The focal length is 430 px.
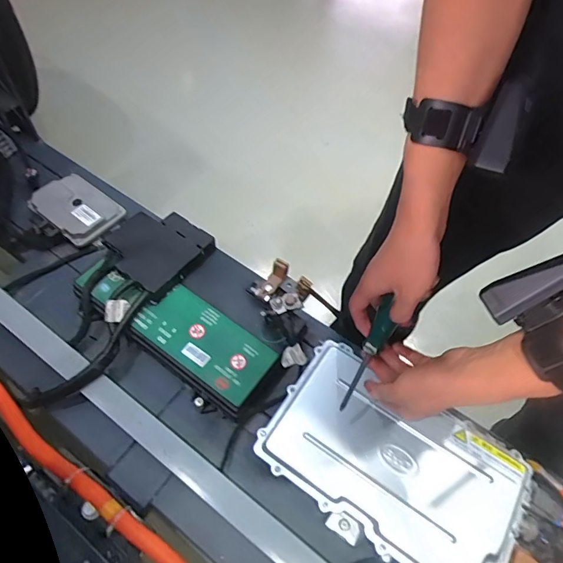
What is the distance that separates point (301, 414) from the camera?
0.594 meters

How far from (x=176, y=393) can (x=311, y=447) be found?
24.4 centimetres

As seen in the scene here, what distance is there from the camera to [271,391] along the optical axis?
673 millimetres

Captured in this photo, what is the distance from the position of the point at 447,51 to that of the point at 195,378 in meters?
0.513

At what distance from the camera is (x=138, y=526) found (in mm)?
534

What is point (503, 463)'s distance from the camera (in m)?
0.574

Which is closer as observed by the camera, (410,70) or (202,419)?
(202,419)

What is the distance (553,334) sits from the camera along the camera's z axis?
1.043 feet

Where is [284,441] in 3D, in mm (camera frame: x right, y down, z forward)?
(4, 214, 574)

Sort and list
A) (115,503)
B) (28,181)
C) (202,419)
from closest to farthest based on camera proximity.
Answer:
(115,503)
(202,419)
(28,181)

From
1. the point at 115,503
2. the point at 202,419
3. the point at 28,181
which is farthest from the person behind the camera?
the point at 28,181

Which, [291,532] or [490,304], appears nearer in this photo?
[490,304]

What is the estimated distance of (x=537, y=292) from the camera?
330mm

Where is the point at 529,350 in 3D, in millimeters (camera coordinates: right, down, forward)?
(187, 52, 325)

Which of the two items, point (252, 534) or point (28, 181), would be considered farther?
point (28, 181)

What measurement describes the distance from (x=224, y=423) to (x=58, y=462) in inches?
8.85

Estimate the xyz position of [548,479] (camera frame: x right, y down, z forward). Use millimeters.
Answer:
(382, 283, 616)

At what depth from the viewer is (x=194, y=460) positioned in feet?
2.019

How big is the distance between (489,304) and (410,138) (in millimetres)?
156

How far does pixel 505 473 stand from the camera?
0.568 m

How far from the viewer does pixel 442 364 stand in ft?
1.307

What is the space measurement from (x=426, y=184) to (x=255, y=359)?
38.2 centimetres

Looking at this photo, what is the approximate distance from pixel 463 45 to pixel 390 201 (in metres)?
0.294
